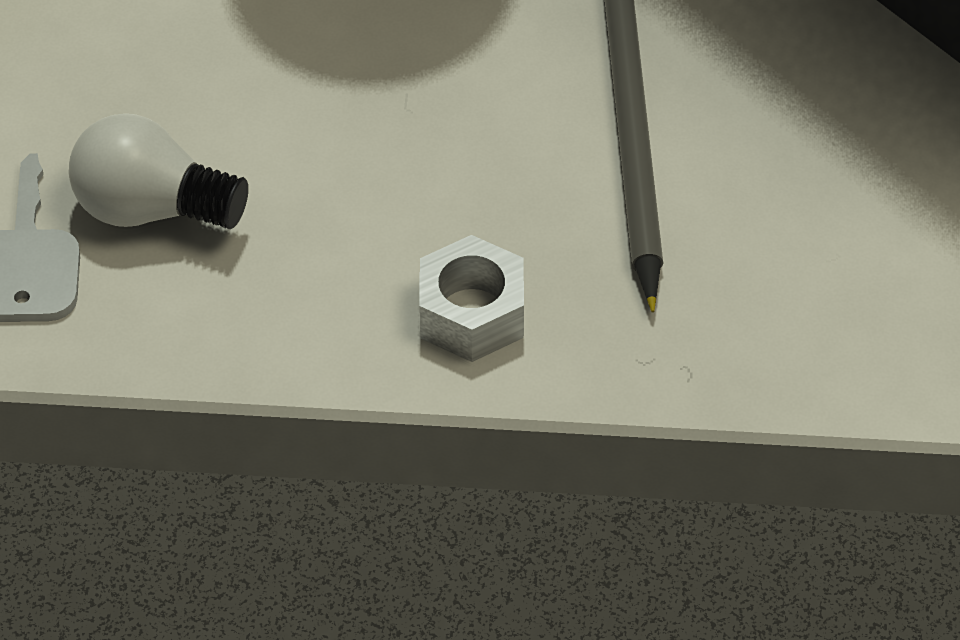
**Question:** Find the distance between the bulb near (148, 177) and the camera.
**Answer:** 81.8 centimetres

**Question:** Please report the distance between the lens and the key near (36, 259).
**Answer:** 82.8 centimetres

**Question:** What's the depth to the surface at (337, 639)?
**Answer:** 170.1 centimetres

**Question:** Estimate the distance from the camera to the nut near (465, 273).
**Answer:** 82.0 centimetres

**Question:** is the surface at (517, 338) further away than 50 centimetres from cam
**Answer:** yes

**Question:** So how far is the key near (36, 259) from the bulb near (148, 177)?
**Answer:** 3.7 centimetres

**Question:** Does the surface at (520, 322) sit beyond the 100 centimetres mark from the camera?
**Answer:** no

